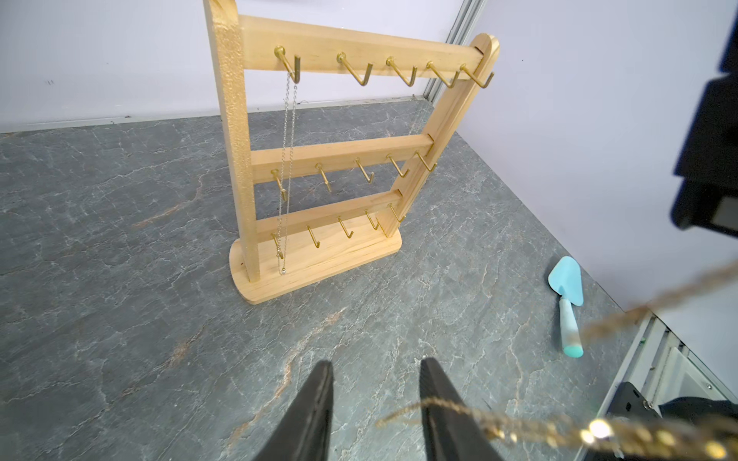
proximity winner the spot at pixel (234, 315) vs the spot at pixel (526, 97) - The spot at pixel (234, 315)
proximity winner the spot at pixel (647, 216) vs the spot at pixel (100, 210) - The spot at pixel (100, 210)
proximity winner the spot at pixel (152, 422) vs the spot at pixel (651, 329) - The spot at pixel (152, 422)
